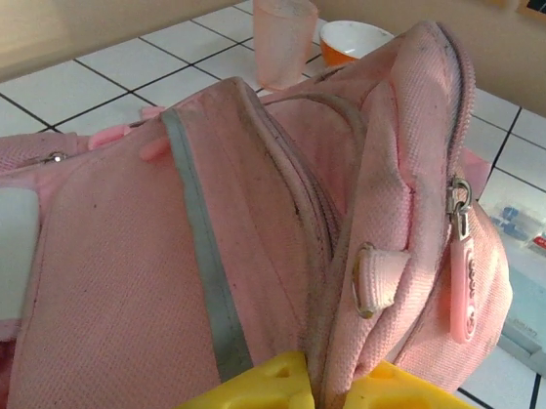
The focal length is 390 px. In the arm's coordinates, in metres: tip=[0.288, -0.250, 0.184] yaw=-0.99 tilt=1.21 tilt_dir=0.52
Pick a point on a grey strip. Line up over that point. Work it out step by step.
Grey strip: at (231, 353)
Spot straight below the gripper: (315, 377)
Offset right in the picture ≈ -0.023 m
Offset up in the picture ≈ 0.020 m
Picture right, in the arm's axes = (cos(yaw), sin(yaw)) = (cos(-0.99), sin(-0.99)) = (0.549, -0.836)
Picture up, in the arm's axes = (-sin(yaw), cos(yaw)) = (0.836, 0.549)
Move = offset right * picture right + offset up * picture up = -0.023 * (0.549, -0.836) + 0.020 * (0.836, 0.549) = (0.004, 0.030) m
New position = tip + move = (0.288, -0.250) + (0.004, 0.030) = (0.292, -0.220) m
Length of the move = sqrt(0.004^2 + 0.030^2) = 0.030 m
Lined up before moving (within 0.02 m)? 0.030 >= 0.02, so no
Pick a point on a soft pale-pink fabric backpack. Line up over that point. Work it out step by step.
Soft pale-pink fabric backpack: at (243, 231)
Spot straight below the gripper: (315, 377)
Offset right in the picture ≈ -0.025 m
Offset up in the picture ≈ 0.066 m
Picture right, in the arm's axes = (cos(yaw), sin(yaw)) = (cos(-0.99), sin(-0.99)) = (0.549, -0.836)
Picture up, in the arm's axes = (-sin(yaw), cos(yaw)) = (0.836, 0.549)
Move = offset right * picture right + offset up * picture up = -0.025 * (0.549, -0.836) + 0.066 * (0.836, 0.549) = (0.041, 0.057) m
New position = tip + move = (0.288, -0.250) + (0.041, 0.057) = (0.329, -0.193) m
Length of the move = sqrt(0.041^2 + 0.057^2) = 0.070 m
Lined up before moving (within 0.02 m)? 0.070 >= 0.02, so no
